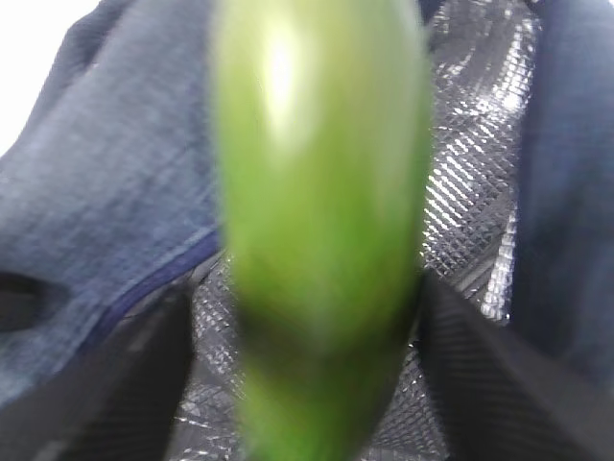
Where do I need to move, side to side and up and down, to be pointing at the cucumber at [321, 221]? [centimeters] Return JSON. Count right and down as positive. Answer: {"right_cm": 0.3, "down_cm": -3.7}
